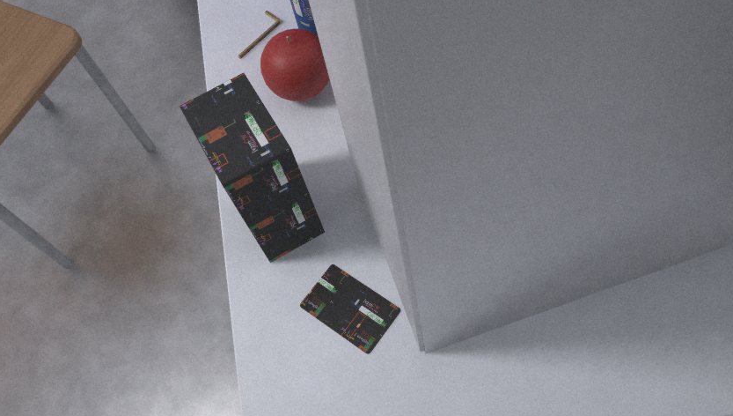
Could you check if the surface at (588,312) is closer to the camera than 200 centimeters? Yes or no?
yes
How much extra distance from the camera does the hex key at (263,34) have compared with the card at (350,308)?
around 17.0 centimeters
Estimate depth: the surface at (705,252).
around 65.5 centimeters
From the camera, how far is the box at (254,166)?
around 57.1 centimeters
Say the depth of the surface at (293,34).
around 75.2 centimeters
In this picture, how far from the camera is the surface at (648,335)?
around 63.2 centimeters
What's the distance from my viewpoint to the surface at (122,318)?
around 172.0 centimeters
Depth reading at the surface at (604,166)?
around 42.5 centimeters
